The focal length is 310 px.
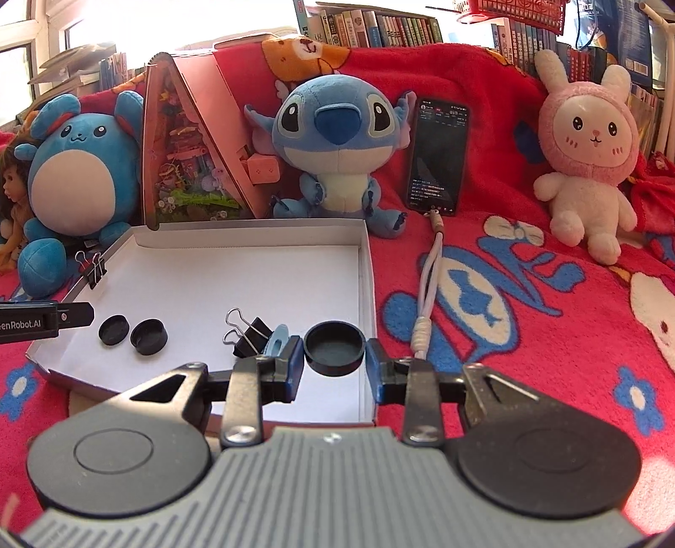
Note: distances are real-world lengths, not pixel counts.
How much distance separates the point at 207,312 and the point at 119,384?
10.9 centimetres

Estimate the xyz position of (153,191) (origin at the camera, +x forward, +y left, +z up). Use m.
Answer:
(0.370, 0.244, 0.104)

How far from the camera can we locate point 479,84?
35.7cm

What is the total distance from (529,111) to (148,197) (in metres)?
0.578

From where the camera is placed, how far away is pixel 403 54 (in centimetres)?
37.6

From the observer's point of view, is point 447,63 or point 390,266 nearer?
point 390,266

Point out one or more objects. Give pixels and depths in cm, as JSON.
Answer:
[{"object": "blue Stitch plush", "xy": [337, 143], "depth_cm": 31.4}, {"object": "pink bunny plush", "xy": [586, 168], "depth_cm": 31.2}, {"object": "white box", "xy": [252, 269], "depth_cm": 32.3}, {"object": "smartphone", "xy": [438, 155], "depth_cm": 40.7}, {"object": "black cap", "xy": [335, 346], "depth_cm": 14.6}]

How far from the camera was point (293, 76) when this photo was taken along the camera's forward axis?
374mm

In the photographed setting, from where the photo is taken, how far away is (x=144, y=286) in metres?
0.303

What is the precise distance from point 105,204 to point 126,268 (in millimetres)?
102

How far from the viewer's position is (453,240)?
365mm

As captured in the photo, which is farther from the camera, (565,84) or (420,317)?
(565,84)

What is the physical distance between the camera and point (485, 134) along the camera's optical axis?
0.392 meters

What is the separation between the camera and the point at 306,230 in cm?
34.6

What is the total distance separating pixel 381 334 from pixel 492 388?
0.594 feet

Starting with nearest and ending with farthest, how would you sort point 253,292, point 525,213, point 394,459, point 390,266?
point 394,459, point 253,292, point 390,266, point 525,213

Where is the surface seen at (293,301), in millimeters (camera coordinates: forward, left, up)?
(284, 36, -30)

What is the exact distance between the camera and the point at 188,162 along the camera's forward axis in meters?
0.355
